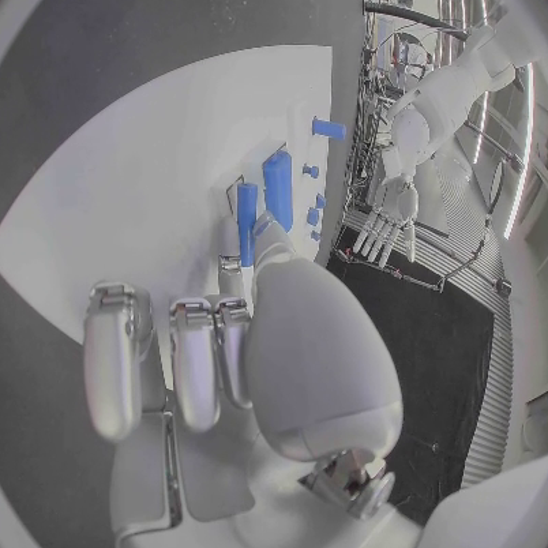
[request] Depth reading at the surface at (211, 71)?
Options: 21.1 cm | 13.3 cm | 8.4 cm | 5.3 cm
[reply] 8.4 cm
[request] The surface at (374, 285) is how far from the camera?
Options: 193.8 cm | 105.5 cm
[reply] 105.5 cm
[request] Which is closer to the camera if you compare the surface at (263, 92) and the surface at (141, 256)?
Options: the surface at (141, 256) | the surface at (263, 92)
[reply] the surface at (141, 256)
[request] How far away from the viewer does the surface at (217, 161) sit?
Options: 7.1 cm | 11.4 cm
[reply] 11.4 cm
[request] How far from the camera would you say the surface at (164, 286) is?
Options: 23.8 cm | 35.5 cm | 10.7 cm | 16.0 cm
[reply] 10.7 cm
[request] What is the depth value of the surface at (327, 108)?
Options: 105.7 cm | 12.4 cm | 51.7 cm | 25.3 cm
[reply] 25.3 cm
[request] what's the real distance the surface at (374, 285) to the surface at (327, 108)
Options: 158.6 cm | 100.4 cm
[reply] 100.4 cm
